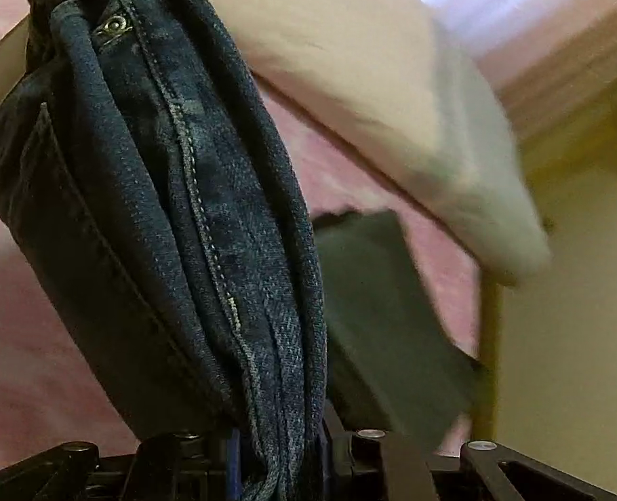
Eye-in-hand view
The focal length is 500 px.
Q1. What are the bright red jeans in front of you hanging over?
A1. The jeans are dark blue, not bright red, and they are held in your gripper above a pink surface.

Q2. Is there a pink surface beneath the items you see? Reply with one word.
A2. Yes

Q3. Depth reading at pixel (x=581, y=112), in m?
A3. 1.569 m

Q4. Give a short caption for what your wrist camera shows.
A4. Gripper holding denim over a bed

